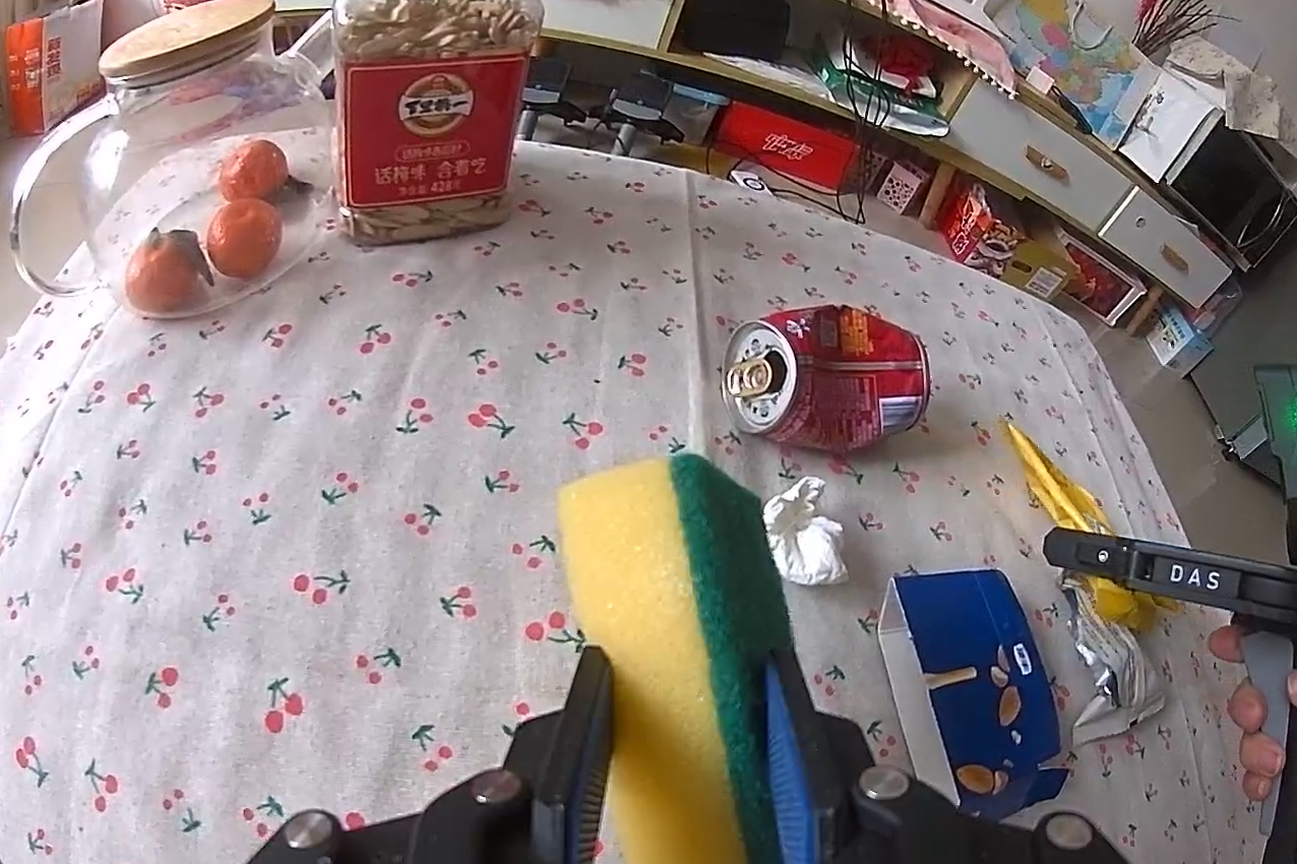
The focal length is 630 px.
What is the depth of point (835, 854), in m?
0.067
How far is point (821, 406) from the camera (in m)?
0.249
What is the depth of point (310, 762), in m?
0.148
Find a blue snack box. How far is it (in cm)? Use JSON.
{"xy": [983, 676], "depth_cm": 21.6}
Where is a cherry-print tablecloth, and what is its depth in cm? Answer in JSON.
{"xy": [307, 483], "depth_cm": 19.1}
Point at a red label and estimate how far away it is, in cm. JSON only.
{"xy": [434, 86], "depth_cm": 20.1}
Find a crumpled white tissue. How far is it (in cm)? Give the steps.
Position in the image: (810, 534)
Edges: (789, 487), (822, 586)
Size in pixels = √((822 − 789)² + (586 − 487)²) = 104 px
Real size ≈ 3.9 cm
Distance = focal length × real size ÷ size in pixels = 630 × 3.9 ÷ 104 = 23.6 cm
